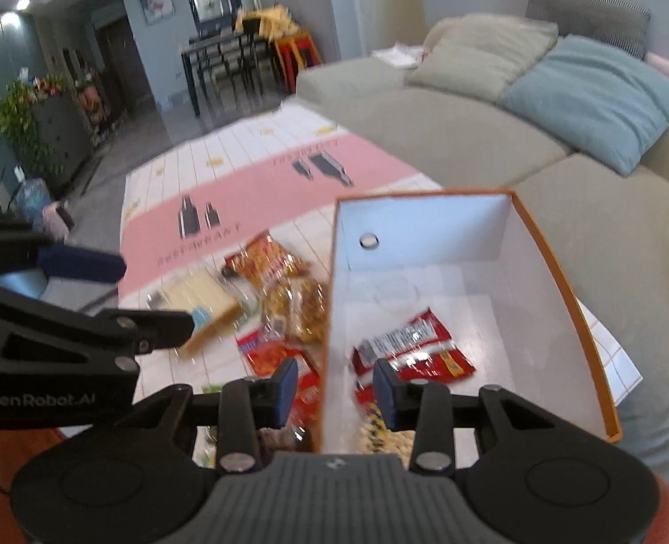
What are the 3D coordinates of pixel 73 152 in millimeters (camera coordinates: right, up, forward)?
(-2584, 1221, 2398)

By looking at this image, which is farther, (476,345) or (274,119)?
(274,119)

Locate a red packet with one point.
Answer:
(279,356)

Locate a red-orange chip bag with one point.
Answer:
(271, 258)

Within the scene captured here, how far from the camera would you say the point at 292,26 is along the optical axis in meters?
2.324

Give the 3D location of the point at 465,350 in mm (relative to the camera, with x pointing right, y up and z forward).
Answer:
(141, -84, 333)

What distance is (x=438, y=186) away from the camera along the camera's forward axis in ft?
1.844

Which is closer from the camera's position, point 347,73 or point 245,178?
point 245,178

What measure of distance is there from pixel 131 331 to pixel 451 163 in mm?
649

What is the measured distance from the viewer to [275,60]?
272.2 centimetres

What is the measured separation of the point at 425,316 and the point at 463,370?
0.240ft

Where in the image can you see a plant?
(26, 120)

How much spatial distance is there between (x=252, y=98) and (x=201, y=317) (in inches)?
129.46

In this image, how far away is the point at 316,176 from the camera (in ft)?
2.119

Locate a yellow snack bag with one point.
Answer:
(386,436)

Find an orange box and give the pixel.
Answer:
(560, 280)

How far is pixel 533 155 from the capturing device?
0.611 meters

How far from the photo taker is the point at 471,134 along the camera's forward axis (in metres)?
0.695

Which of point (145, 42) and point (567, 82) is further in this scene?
point (145, 42)

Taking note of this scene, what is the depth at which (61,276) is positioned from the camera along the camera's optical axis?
12.8cm

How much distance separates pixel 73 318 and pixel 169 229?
58.5cm

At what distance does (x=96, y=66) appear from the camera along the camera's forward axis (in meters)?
3.533

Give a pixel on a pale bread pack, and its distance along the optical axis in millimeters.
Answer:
(204, 298), 415 millimeters
